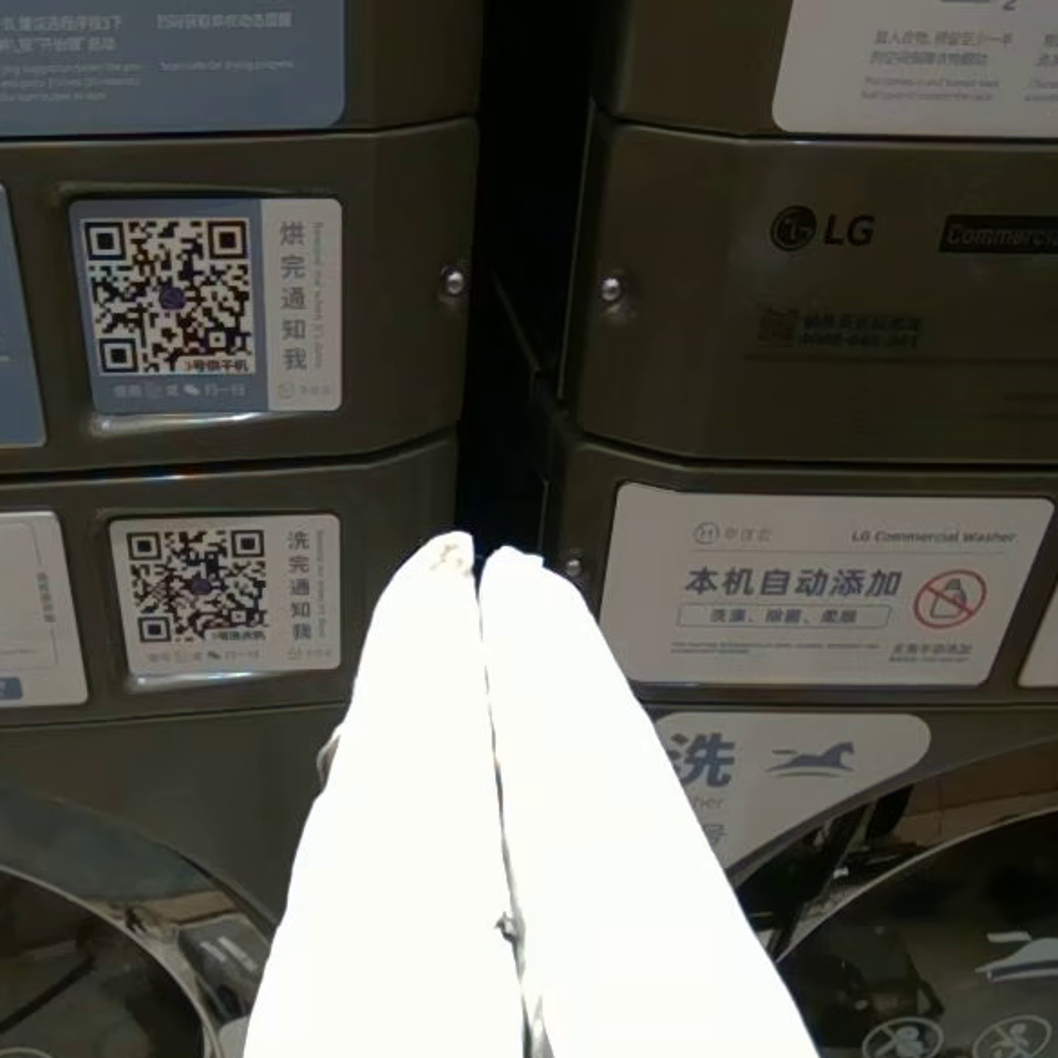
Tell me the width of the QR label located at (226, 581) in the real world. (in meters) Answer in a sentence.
For the QR label located at (226, 581), the width is 0.100 m.
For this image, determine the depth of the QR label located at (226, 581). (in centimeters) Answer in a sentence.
The camera is separated from the QR label located at (226, 581) by 54.5 cm.
